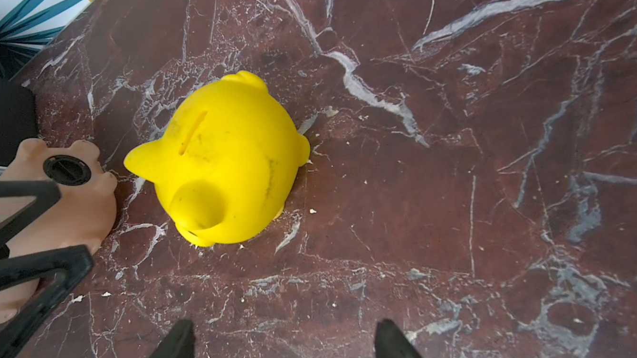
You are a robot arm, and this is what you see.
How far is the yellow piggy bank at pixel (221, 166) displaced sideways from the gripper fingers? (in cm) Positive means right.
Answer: -3.9
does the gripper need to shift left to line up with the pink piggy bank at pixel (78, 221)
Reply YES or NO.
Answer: YES
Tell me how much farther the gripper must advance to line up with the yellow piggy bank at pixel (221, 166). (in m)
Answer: 0.114
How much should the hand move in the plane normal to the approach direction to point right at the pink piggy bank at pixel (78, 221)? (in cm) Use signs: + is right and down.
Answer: [-20.6, 11.4]
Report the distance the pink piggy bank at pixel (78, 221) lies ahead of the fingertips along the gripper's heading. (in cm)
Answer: 19.6
